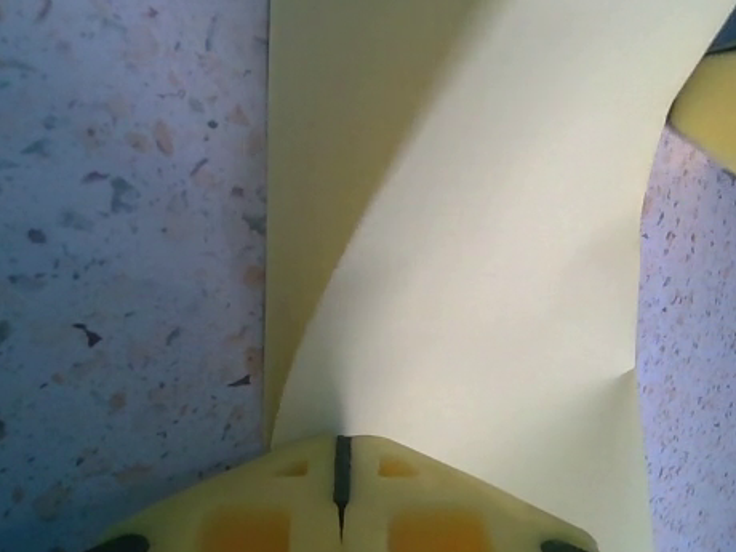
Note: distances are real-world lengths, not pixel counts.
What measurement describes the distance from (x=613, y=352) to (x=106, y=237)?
0.124m

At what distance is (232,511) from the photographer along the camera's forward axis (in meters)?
0.071

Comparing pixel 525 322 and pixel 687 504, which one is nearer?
pixel 525 322

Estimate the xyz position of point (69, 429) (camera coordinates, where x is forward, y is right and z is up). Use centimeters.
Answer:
(6.6, -3.2, -1.7)

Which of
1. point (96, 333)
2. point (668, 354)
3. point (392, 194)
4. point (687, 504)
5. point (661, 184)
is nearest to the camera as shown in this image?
point (96, 333)

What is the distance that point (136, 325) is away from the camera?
0.068m

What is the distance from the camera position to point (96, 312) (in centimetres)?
6.5

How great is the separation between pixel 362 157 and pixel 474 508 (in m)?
0.045

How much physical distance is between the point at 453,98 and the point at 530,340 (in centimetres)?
5.5

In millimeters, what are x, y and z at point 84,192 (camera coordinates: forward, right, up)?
(60, -28, 8)

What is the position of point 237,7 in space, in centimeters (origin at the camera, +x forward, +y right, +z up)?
(6.6, -1.4, 2.9)

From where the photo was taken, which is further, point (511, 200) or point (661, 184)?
point (661, 184)

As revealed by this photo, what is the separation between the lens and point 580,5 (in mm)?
105

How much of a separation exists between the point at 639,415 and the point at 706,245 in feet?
0.164

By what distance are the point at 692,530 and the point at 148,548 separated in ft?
0.759

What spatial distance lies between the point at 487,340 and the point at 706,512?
18.2 centimetres

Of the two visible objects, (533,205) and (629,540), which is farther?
(629,540)

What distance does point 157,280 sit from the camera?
0.068m

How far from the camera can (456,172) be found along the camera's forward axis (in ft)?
0.317

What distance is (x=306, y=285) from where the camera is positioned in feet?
0.270

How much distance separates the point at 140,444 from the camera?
72 millimetres

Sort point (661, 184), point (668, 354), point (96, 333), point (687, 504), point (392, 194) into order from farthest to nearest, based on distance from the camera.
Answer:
point (687, 504), point (668, 354), point (661, 184), point (392, 194), point (96, 333)

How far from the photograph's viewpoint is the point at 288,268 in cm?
8.0
